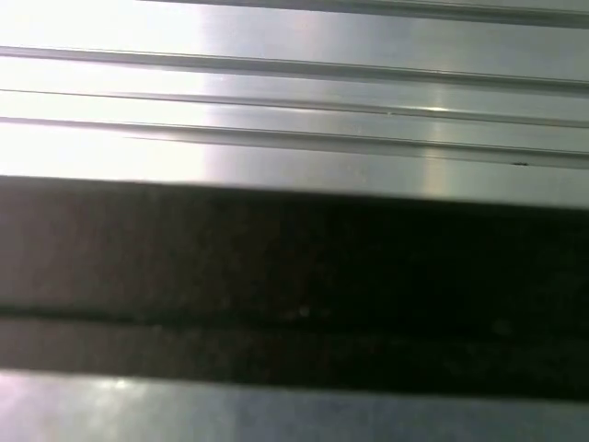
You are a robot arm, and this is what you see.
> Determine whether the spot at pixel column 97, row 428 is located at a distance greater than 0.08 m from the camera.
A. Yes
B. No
A
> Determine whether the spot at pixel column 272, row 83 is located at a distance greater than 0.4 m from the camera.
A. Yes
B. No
B
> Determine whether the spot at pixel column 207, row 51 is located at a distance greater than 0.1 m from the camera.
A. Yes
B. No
A
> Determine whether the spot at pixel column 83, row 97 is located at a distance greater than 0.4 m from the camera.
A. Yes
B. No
B
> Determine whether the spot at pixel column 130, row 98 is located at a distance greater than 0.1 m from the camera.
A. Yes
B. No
A
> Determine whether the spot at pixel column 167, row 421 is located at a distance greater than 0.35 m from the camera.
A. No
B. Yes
A
